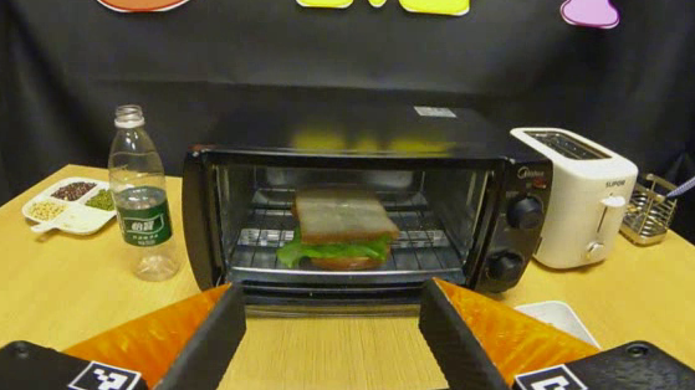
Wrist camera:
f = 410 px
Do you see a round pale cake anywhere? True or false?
False
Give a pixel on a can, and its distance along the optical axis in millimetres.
Not in the image
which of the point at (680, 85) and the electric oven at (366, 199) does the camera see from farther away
The point at (680, 85)
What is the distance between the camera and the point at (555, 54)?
Approximately 679 mm
